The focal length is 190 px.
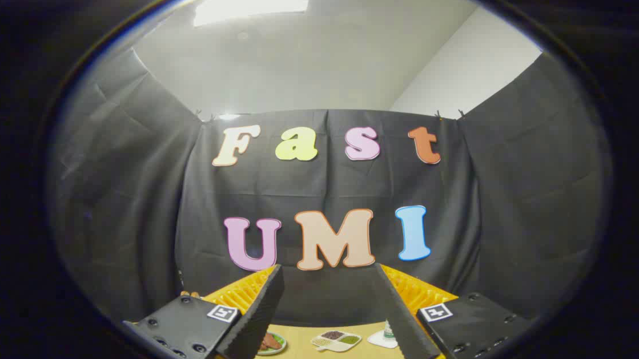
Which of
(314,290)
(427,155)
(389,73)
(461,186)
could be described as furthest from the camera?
(389,73)

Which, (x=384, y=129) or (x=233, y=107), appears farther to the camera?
(x=233, y=107)

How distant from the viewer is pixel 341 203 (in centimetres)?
80.3

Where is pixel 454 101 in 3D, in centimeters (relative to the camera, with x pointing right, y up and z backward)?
(104.8, 74.8, -107.3)

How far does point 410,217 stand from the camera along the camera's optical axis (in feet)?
2.455

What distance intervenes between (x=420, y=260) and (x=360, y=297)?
32.5 centimetres

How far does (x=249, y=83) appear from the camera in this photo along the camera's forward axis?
6.184ft

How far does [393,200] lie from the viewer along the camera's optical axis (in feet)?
2.605

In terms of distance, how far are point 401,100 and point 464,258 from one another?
88.05 inches

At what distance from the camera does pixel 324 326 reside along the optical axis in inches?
22.64

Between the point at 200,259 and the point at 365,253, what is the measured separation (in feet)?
2.623

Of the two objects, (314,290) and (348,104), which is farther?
(348,104)

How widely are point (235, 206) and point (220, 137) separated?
52.8 centimetres

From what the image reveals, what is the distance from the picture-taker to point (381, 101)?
2287 millimetres

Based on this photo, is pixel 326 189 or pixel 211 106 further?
pixel 211 106

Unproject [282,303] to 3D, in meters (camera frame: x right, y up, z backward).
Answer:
(-0.175, -0.607, -0.629)

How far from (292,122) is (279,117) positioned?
0.099 m

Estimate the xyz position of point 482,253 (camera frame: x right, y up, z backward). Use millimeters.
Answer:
(823, -418, -602)

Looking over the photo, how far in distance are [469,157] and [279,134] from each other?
1.091m

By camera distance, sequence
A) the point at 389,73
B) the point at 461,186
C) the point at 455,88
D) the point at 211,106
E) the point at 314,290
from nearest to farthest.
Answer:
1. the point at 314,290
2. the point at 461,186
3. the point at 455,88
4. the point at 389,73
5. the point at 211,106

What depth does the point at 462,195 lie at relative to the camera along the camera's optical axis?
0.739 m

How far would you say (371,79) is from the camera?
1.923 m

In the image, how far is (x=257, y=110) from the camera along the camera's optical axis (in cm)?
237.4
